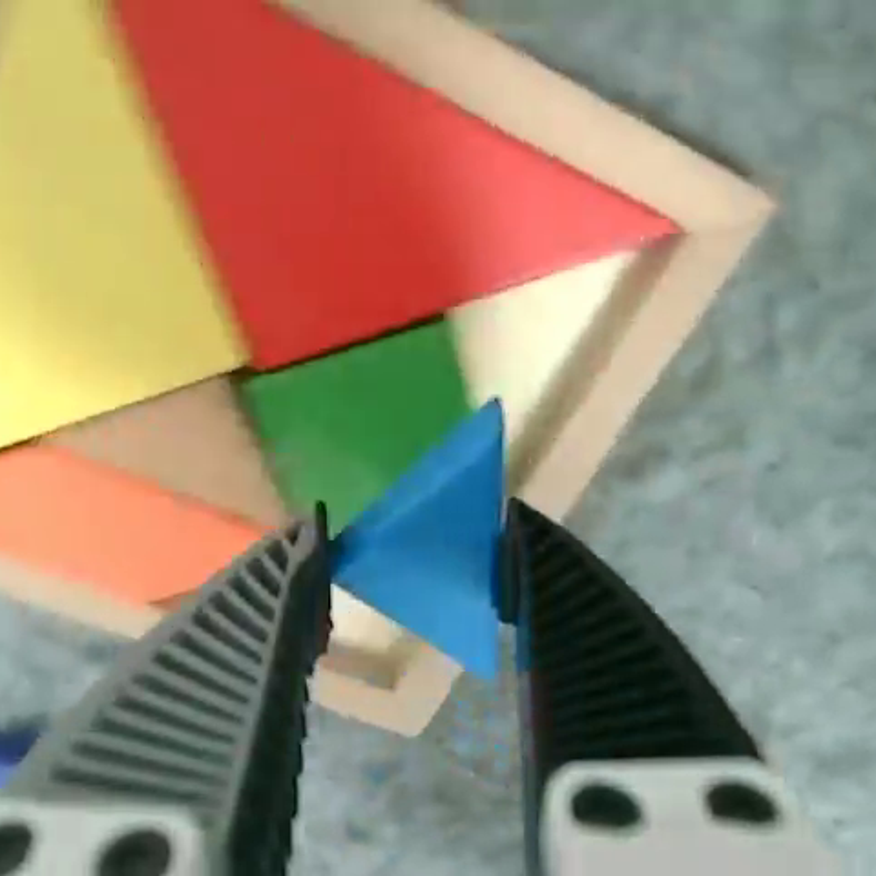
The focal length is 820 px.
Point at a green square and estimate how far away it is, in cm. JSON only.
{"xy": [349, 418], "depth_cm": 13.8}
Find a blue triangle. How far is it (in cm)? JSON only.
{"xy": [418, 555], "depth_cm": 12.4}
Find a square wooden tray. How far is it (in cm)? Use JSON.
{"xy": [389, 683], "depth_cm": 16.6}
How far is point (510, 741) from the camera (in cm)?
18.5
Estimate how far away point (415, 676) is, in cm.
16.4
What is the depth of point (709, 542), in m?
0.16
